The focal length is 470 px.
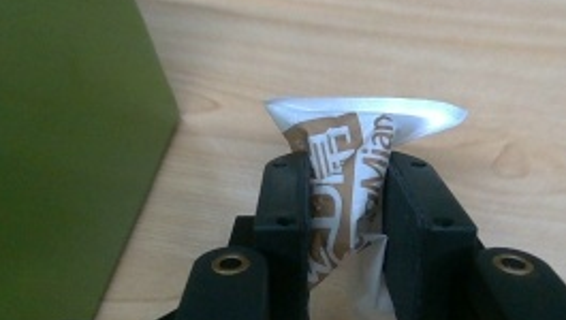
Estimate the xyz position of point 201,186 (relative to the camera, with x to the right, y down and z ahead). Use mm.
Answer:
(-27, 9, 158)

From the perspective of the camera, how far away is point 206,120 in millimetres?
173

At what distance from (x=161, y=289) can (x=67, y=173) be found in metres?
0.047

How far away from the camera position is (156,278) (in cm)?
14.1

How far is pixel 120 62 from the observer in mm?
127

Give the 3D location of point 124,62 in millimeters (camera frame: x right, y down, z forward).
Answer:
(-43, -27, 130)

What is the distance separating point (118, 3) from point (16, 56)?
3.8 cm

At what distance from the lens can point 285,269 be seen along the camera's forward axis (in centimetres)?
7.6

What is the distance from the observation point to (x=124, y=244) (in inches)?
5.80

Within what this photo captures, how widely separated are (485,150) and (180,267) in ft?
0.358

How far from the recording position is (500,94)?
0.171 metres

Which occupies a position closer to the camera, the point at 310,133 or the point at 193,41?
the point at 310,133

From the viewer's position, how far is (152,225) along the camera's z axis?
0.496ft

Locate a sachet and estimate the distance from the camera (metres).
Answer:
(349, 197), 0.096 metres

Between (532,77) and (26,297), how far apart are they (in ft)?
0.588

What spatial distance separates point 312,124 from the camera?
0.112m

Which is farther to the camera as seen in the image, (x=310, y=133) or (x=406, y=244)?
(x=310, y=133)
